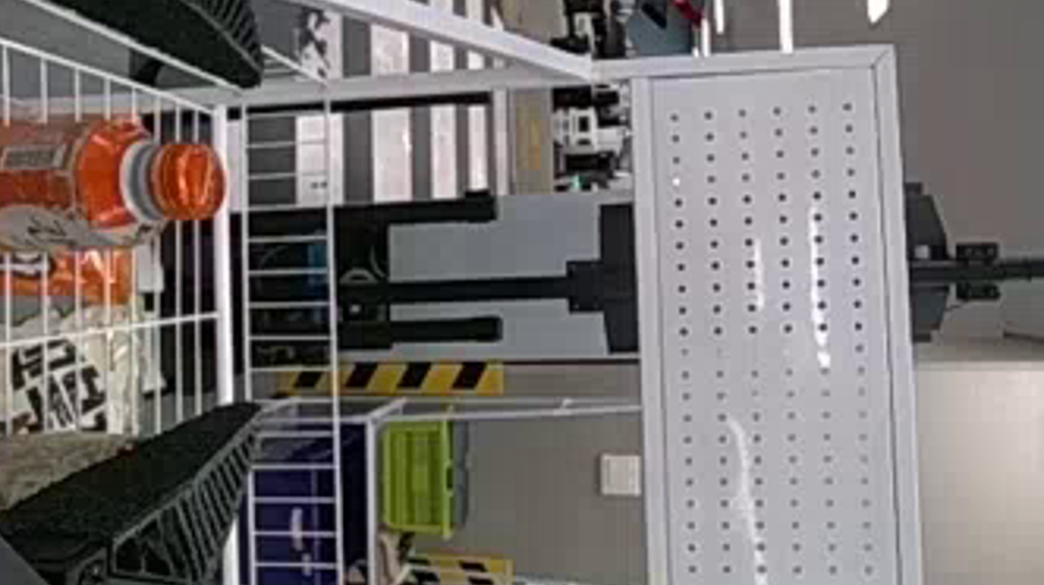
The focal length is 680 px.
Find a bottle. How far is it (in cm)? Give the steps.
Pixel: (70, 187)
Opposite edges: (92, 121), (92, 246)
Span in pixels = 246 - 121 = 125 px
Physical span: about 5.9 cm
Depth = focal length * physical span / span in pixels = 680 * 5.9 / 125 = 32.1 cm
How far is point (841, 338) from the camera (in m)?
0.487
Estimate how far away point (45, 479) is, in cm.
29.4
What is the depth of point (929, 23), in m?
3.203
